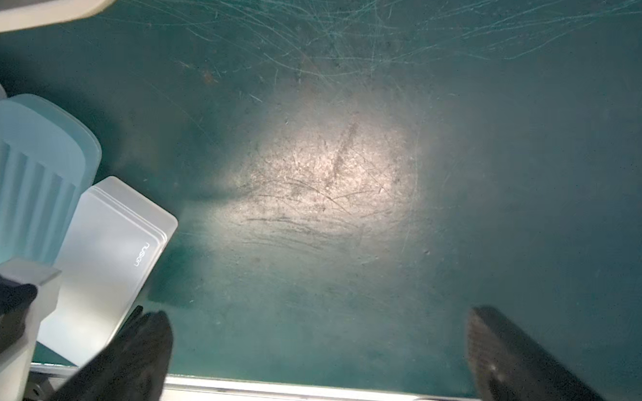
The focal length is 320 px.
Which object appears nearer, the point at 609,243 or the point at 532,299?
the point at 609,243

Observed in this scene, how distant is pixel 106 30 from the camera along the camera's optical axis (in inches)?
7.74

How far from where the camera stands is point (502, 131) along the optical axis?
202mm

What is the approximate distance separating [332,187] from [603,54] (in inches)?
6.79

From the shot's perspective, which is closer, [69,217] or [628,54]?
[628,54]

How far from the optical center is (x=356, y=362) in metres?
0.318

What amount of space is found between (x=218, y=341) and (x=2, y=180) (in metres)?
0.218

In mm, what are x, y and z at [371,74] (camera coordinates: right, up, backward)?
(31, 73, -194)

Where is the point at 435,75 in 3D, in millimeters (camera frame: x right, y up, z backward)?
(69, 71, -190)

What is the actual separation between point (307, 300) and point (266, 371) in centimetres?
10.0

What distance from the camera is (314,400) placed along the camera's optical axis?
34.9 centimetres

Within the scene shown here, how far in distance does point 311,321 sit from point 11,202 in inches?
10.16

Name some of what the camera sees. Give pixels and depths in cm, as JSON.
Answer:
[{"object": "green mat", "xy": [500, 126], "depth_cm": 20.1}]

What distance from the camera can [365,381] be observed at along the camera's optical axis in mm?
329

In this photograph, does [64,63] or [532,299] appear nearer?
[64,63]

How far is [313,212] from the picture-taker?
247 millimetres

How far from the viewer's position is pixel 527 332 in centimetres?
27.6

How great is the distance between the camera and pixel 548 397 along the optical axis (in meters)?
0.073
